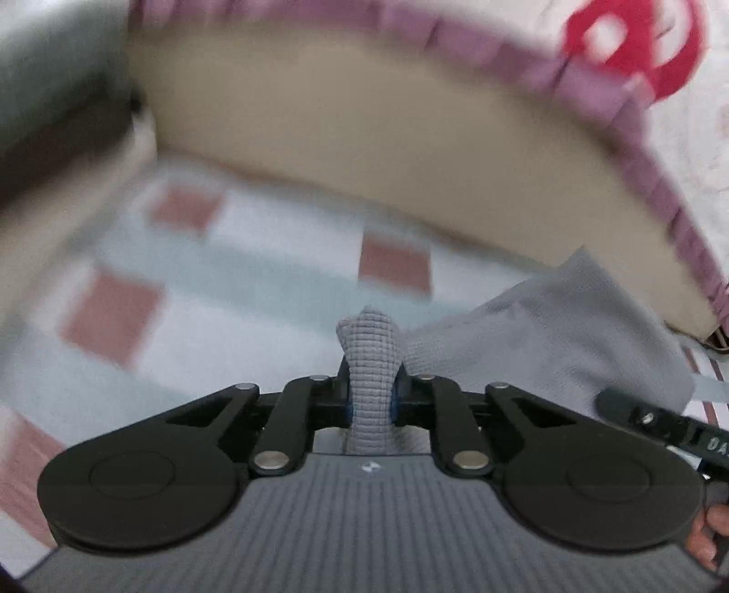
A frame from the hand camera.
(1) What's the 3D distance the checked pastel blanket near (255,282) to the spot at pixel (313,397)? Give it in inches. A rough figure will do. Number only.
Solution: 7
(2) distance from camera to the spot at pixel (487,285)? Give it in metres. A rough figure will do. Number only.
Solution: 0.34
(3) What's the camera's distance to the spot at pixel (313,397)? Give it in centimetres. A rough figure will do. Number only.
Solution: 10
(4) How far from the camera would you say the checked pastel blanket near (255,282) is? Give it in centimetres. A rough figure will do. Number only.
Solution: 25
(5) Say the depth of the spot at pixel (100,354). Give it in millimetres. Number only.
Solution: 162
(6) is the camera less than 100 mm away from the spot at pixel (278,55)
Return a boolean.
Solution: false
